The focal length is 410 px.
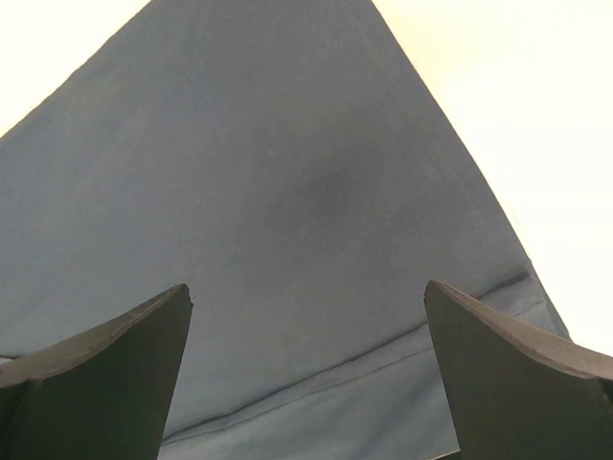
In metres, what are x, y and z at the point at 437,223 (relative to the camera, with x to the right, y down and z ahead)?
(0.089, -0.005, 0.275)

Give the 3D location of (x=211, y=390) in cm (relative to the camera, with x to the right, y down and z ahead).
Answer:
(-7.9, 13.4, 33.8)

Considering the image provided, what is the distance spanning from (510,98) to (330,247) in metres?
0.152

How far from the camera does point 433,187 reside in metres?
0.272

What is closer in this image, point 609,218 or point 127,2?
point 609,218

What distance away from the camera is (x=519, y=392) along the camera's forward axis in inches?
3.22

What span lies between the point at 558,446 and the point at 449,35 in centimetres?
25.1

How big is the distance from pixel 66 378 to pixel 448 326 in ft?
0.330

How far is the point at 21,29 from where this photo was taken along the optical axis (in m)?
0.340

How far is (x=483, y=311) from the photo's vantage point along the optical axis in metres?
0.109

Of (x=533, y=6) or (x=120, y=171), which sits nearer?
(x=533, y=6)

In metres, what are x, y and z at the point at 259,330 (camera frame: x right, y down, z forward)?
(-0.036, 0.079, 0.321)

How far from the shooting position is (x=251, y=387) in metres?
0.329

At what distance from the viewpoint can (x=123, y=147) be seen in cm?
32.8

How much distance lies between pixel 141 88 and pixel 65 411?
29.5 cm

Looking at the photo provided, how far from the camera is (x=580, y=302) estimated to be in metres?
0.266

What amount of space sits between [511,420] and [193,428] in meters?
0.327

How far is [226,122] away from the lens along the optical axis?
301mm

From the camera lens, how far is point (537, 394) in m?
0.075

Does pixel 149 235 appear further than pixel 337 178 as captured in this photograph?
Yes

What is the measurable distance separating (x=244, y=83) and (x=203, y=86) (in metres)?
0.032
